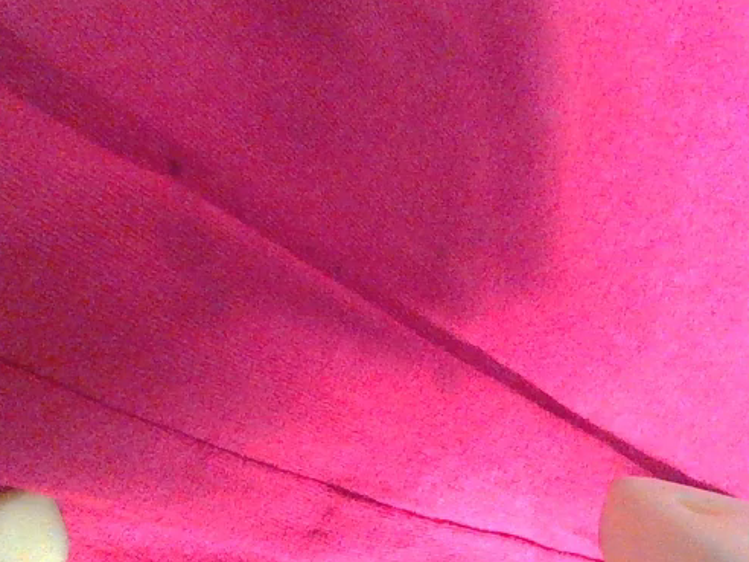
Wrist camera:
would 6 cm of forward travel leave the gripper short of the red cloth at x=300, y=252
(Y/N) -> N
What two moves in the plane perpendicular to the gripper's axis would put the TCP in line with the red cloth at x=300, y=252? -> 0.4 cm left / 3.3 cm up
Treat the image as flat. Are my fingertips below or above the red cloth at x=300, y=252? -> below
